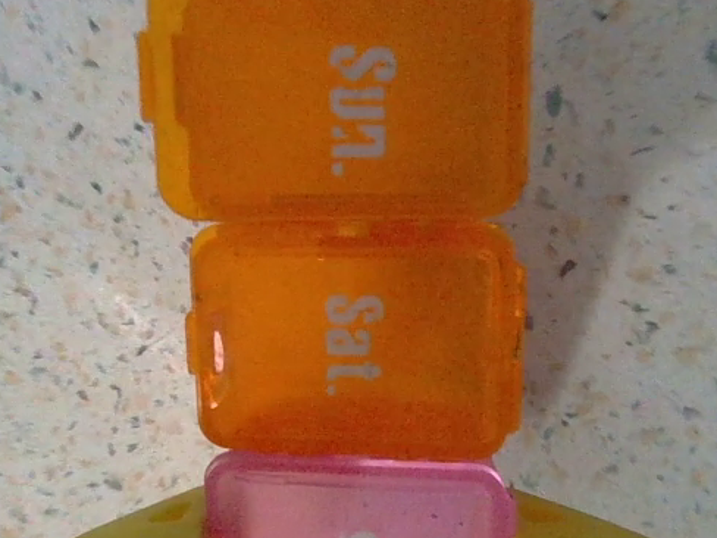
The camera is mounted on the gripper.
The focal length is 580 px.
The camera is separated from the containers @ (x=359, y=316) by 67 mm.
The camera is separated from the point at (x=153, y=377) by 121 mm.
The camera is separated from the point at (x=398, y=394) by 68 mm.
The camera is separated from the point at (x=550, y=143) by 104 mm.
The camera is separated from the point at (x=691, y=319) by 100 mm.
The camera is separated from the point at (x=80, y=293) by 124 mm.
